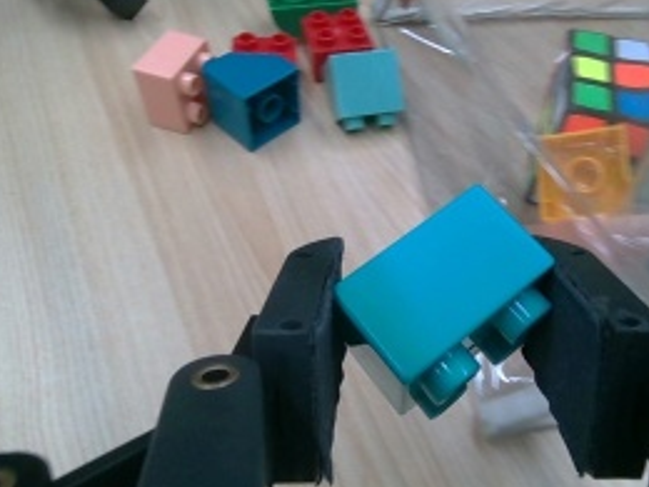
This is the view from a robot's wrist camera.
**Question:** If this image were rotated 180 degrees, on which side of the orange brick at (582, 171) would the teal toy brick at (438, 285) be, right or left?
A) right B) left
**Answer:** A

**Question:** Copying the photo's arrangement of the orange brick at (582, 171) and the teal toy brick at (438, 285) onto a shelf, which side would the teal toy brick at (438, 285) occupy, left or right?
A) left B) right
**Answer:** A

**Question:** Is the sign of range_to(the teal toy brick at (438, 285)) minus range_to(the orange brick at (582, 171)) positive or negative?
A) positive B) negative
**Answer:** B

**Question:** Sweeping your gaze down the frame from its upper edge, which would you notice first, the orange brick at (582, 171) or the teal toy brick at (438, 285)?
A) the teal toy brick B) the orange brick
**Answer:** B

**Question:** Taking image rows numbered from the top, is the row of the orange brick at (582, 171) minus the row of the teal toy brick at (438, 285) positive or negative?
A) negative B) positive
**Answer:** A

